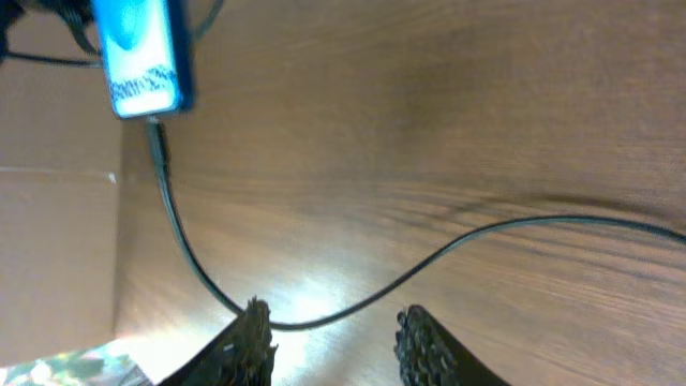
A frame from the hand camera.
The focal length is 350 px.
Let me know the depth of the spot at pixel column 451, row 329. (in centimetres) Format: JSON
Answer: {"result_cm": 27.1}
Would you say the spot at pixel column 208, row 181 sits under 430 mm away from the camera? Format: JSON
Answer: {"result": false}
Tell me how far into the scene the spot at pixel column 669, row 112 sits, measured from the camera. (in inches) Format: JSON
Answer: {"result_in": 7.6}
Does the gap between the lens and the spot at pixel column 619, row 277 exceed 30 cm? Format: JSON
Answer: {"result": false}
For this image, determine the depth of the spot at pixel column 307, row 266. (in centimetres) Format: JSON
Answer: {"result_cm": 38.3}
